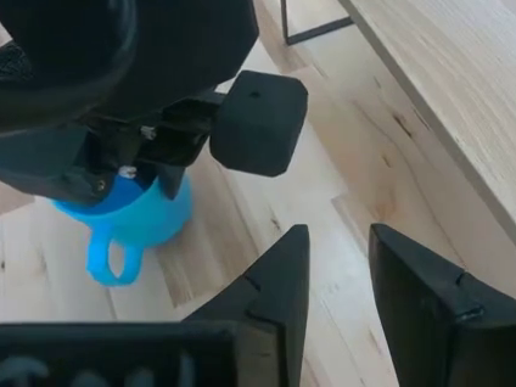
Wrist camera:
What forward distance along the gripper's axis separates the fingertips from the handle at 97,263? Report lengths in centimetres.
12 cm ahead.
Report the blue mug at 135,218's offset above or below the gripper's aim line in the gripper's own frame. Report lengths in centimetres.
It's 7 cm down in the gripper's frame.
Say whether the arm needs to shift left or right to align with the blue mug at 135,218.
Hmm, left.
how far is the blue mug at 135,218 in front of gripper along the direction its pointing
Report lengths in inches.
Roughly 6 in ahead of the tips.
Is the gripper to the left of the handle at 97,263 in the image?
No
